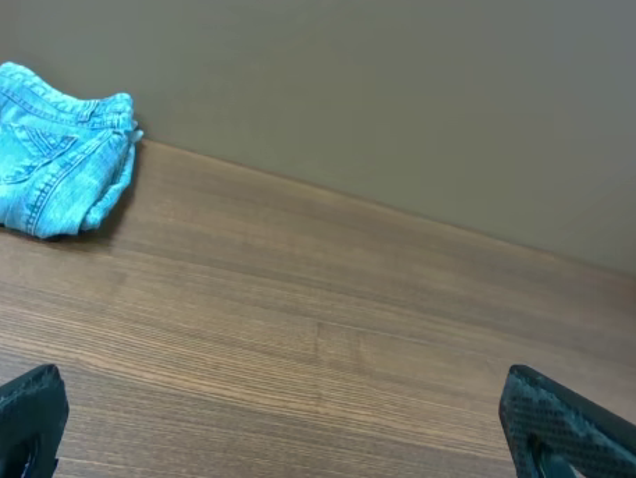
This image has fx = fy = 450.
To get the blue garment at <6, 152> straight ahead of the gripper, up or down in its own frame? down
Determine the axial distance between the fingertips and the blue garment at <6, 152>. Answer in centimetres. 33.7 centimetres
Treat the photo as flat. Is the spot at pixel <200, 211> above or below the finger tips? above
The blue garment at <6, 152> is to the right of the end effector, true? no
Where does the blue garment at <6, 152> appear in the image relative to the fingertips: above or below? above
